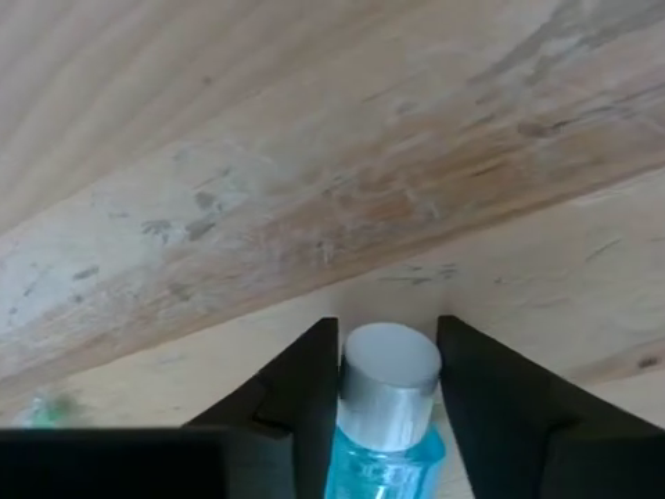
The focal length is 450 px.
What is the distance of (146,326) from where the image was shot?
5.06 inches

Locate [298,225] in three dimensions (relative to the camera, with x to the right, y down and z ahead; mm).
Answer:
(-8, -6, 105)

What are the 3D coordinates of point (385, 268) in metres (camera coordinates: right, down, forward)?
(0.012, 0.004, 0.104)

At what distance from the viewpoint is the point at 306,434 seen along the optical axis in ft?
0.217

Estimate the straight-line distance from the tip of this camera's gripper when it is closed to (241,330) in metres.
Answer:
0.039

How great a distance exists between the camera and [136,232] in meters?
0.116

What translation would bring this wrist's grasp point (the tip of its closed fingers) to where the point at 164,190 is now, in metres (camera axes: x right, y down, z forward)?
(-0.054, -0.034, 0.000)

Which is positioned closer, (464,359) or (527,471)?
(527,471)

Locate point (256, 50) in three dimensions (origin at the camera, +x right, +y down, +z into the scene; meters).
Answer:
(-0.015, -0.040, 0.091)

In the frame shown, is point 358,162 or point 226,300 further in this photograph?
point 226,300

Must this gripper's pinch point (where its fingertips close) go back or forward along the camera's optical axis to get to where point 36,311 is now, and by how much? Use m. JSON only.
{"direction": "forward", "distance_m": 0.027}

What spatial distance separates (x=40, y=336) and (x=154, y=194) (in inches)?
2.71

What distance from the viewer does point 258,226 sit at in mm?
107

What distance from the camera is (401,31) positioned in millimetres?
84

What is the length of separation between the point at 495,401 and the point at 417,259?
37 mm

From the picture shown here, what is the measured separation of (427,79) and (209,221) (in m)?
0.059

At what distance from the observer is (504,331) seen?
4.07 inches

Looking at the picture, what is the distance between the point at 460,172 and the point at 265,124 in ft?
0.140

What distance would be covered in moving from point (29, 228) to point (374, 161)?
97 mm

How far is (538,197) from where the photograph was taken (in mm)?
90

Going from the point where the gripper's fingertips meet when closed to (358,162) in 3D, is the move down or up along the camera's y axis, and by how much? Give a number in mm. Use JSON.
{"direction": "up", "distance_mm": 38}

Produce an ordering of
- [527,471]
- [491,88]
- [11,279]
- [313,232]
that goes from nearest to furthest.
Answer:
[527,471] < [491,88] < [313,232] < [11,279]

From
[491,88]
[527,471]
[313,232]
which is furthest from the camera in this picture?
[313,232]

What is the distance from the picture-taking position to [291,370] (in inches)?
2.99

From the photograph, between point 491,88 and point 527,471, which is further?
point 491,88

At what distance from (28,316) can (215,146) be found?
0.288ft

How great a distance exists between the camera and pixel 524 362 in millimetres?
79
